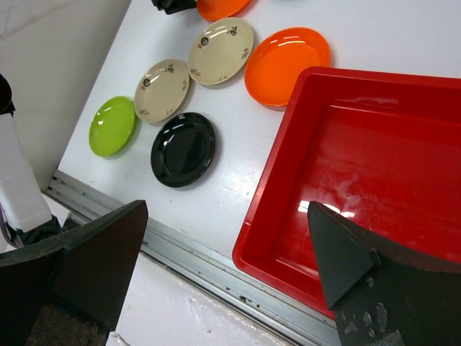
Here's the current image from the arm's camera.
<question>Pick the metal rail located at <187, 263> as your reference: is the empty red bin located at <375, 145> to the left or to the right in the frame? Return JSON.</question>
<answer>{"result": "right"}</answer>
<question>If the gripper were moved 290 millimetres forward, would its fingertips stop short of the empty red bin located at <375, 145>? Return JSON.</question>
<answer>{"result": false}</answer>
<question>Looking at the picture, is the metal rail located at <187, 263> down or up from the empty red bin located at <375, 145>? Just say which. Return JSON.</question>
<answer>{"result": "down"}</answer>
